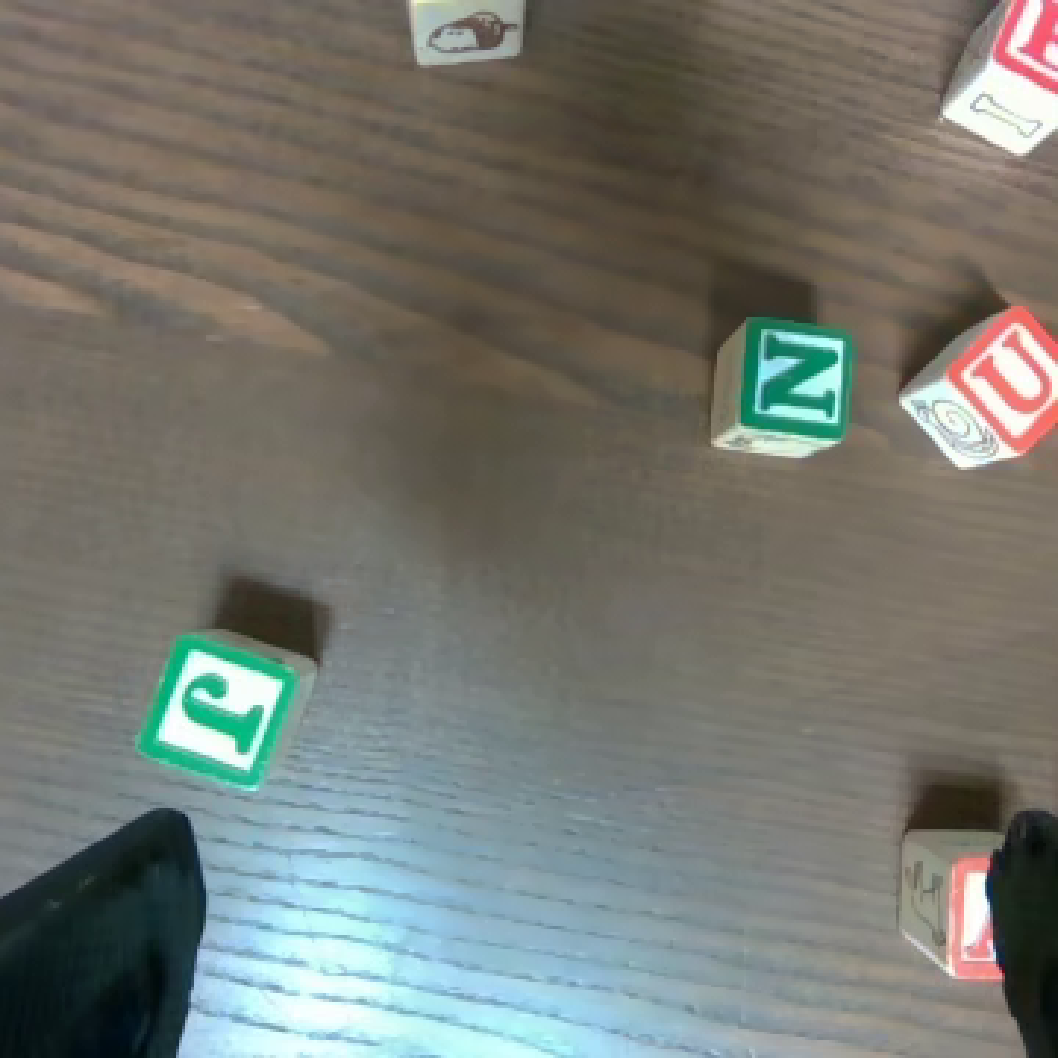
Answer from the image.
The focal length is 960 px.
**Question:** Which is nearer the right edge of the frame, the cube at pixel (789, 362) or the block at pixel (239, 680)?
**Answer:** The cube

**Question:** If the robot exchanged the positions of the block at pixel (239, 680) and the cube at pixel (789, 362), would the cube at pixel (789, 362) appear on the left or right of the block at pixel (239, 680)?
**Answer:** Left

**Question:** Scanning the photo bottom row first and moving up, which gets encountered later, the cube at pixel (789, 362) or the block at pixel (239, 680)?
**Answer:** The cube

